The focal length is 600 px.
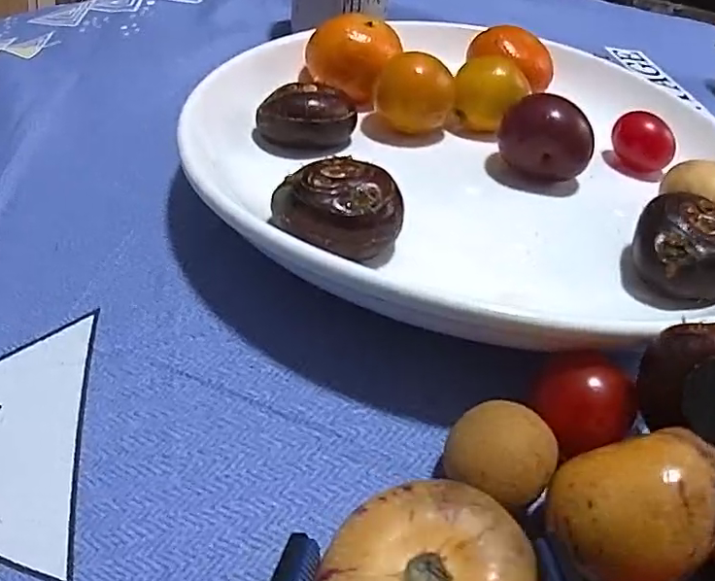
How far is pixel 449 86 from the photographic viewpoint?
0.25 metres

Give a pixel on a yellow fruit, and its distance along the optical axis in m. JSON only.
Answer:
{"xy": [637, 507], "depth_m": 0.104}

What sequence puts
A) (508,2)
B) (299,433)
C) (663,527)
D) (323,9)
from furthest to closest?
(508,2)
(323,9)
(299,433)
(663,527)

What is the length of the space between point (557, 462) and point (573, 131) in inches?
5.63

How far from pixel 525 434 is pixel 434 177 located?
0.452 feet

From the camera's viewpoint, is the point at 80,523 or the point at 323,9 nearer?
the point at 80,523

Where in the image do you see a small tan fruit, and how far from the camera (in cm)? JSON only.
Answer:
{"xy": [498, 454], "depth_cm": 13.0}

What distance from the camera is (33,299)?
19.3 cm

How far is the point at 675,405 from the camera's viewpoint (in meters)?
0.12

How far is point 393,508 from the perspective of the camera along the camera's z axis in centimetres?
11.0

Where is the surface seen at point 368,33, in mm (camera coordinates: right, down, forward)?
(3, -123, 267)

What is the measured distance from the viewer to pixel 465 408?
16.5 cm

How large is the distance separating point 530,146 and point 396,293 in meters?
0.12

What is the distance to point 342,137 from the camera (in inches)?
9.70

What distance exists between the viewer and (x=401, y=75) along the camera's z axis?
247 mm

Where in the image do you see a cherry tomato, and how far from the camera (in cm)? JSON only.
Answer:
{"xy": [584, 400], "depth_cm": 13.9}

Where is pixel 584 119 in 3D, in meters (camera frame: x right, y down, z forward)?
(0.091, -0.074, 0.229)

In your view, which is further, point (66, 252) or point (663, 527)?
point (66, 252)

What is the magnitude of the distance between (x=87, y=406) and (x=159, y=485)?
0.04 m

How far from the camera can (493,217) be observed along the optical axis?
22.3 cm
